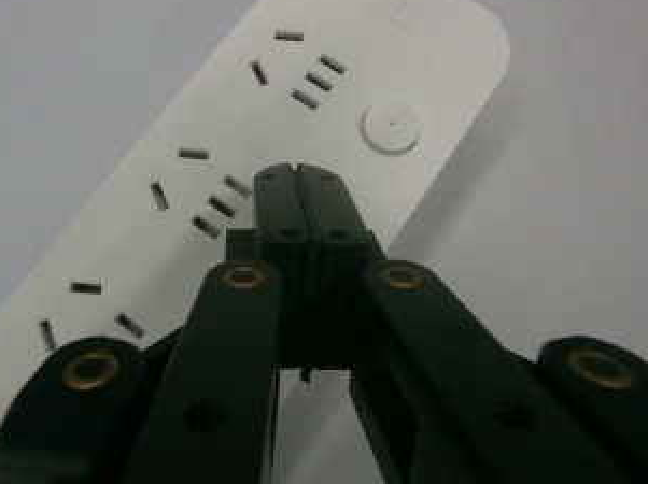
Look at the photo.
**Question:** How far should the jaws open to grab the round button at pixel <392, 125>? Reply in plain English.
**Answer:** Roughly 1.5 cm.

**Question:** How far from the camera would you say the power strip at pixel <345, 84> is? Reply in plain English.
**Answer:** The depth is 12.2 cm.

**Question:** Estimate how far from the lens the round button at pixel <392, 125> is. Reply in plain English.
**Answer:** 11.8 cm or so.

